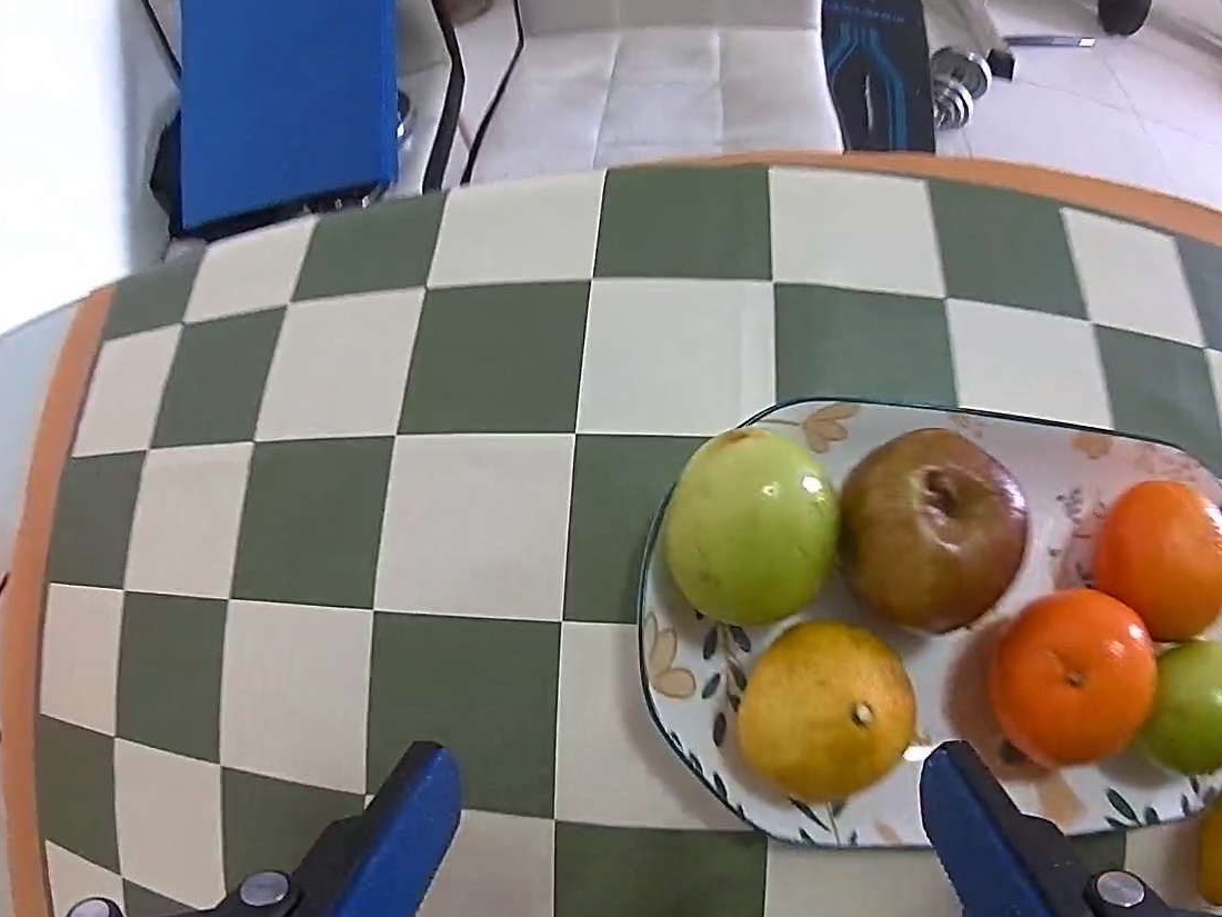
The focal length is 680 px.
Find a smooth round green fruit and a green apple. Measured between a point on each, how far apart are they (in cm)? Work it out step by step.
Smooth round green fruit: pixel (752, 505), depth ≈ 19.3 cm
Green apple: pixel (1210, 706), depth ≈ 18.6 cm
Gap across the image ≈ 18.1 cm
Depth gap = 19.3 − 18.6 = 0.7 cm
Total distance = √(gap across the image² + depth gap²) = √(18.1² + 0.7²) = 18.1 cm
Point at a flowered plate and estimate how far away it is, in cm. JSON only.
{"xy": [697, 660], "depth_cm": 23.3}
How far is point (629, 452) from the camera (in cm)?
26.6
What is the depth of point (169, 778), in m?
0.242
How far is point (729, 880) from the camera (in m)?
0.234
